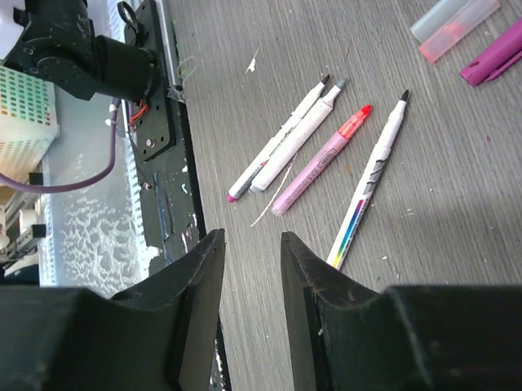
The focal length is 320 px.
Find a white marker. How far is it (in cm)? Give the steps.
Pixel: (323, 107)
Edges: (252, 191), (346, 80)
Size in the image = √((346 - 252)² + (191 - 80)²) = 145 px
Actual size ≈ 11.1 cm
Distance = focal length · actual size / size in the image = 320 · 11.1 / 145 = 24.5 cm
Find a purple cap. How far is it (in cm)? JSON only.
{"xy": [502, 53], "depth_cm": 15.8}
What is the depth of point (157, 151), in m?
0.371
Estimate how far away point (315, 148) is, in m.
0.240
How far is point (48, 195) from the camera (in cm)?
66.2
